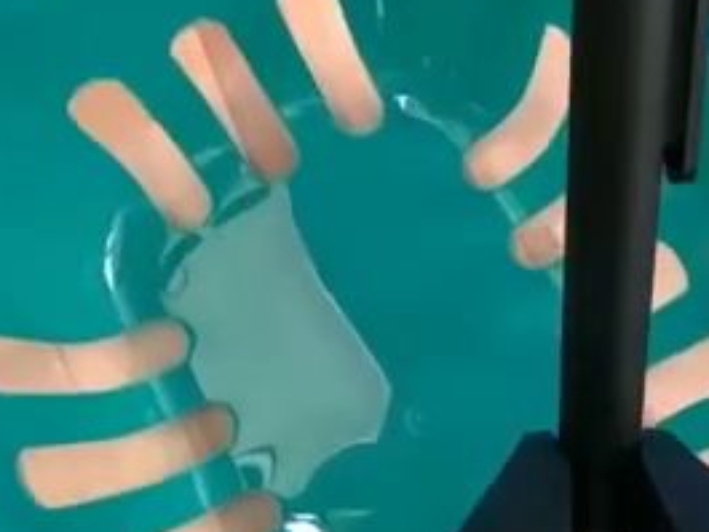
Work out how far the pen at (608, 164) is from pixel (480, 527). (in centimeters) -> ~3.8 cm
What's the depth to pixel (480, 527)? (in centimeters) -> Approximately 7.6 cm.
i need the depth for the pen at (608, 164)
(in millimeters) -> It's 84 mm away.
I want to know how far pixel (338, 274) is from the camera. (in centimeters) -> 24.4 cm from the camera.
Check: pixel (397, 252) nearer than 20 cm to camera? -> no
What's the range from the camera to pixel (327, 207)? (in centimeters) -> The depth is 24.7 cm.
